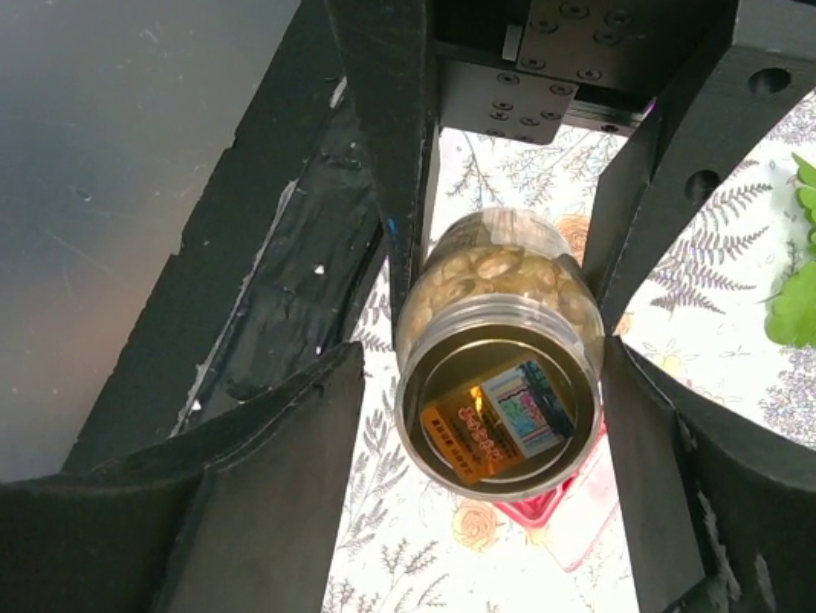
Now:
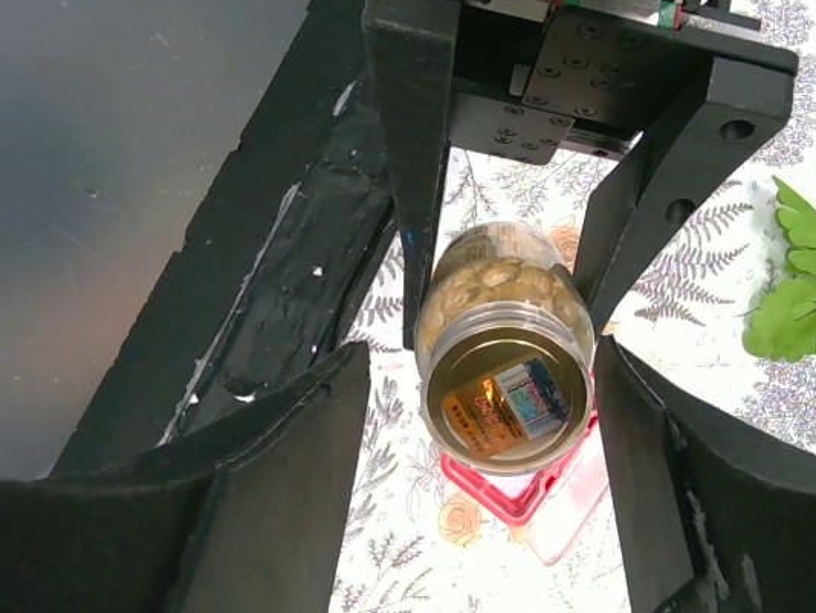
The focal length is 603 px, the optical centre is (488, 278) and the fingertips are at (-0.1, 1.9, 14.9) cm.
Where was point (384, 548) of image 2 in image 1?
[397, 554]
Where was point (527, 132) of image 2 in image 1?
[526, 104]
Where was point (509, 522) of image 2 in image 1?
[526, 524]
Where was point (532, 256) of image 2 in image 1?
[535, 244]
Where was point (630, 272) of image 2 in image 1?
[646, 259]
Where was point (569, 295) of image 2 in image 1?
[576, 288]
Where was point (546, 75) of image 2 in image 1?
[541, 30]
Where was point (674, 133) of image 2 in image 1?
[693, 90]
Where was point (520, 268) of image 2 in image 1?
[521, 257]
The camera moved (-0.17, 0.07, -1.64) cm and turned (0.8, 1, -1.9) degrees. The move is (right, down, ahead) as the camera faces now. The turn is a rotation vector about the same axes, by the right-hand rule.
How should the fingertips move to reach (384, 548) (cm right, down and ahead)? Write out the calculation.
In image 1: (397, 554)
Lens distortion: small
Without the rotation = (397, 554) rotated by (-0.8, -1, 1.9) degrees = (376, 562)
Parallax in y = 562 - 548 = 14 px
Pixels from centre = 562 - 278 = 284 px
Depth = (focal length * move down - pixels from centre * move ahead) / parallax = (603 * 0.07 - 284 * (-1.64)) / 14 = (42.21 - (-465.76)) / 14 = 507.97 / 14 = 36.3 cm
Right of the camera ≈ -6.3 cm
Down from the camera ≈ 16.4 cm
From the fingertips = (right, down, depth) - fingertips = (-6.3, 16.4, 36.3) - (-0.1, 1.9, 14.9) = (-6.2, 14.5, 21.4) cm
Would closing now pinch that exact spot? no
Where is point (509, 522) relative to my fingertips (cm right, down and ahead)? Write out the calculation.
In image 1: (526, 524)
Lens distortion: small
Without the rotation = (526, 524) rotated by (-0.8, -1, 1.9) degrees = (507, 535)
Parallax in y = 535 - 522 = 13 px
Pixels from centre = 535 - 278 = 257 px
Depth = (focal length * move down - pixels from centre * move ahead) / parallax = (603 * 0.07 - 257 * (-1.64)) / 13 = (42.21 - (-421.48)) / 13 = 463.69 / 13 = 35.7 cm
Right of the camera = (x - centre x) * depth / focal length = (509 - 488) * 35.7 / 603 = 1.2 cm
Down from the camera = (y - centre y) * depth / focal length = (522 - 278) * 35.7 / 603 = 14.4 cm
From the fingertips = (right, down, depth) - fingertips = (1.2, 14.4, 35.7) - (-0.1, 1.9, 14.9) = (1.3, 12.5, 20.8) cm
Would closing now pinch that exact spot? no
